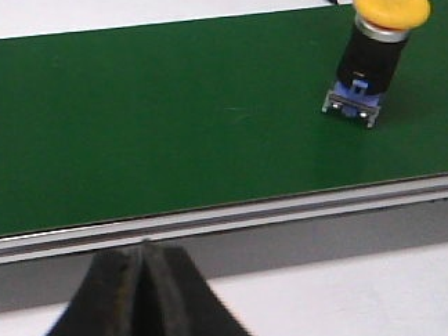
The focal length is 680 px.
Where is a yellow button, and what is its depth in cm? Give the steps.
Location: (389, 3)
Opposite edges: (354, 4), (429, 4)
Span in the image = 429 - 354 = 75 px
Physical span ≈ 3.5 cm
Distance = focal length * physical span / span in the image = 680 * 3.5 / 75 = 31.7 cm
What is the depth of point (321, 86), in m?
0.405
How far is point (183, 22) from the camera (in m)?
0.442
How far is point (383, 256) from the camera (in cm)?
41.1
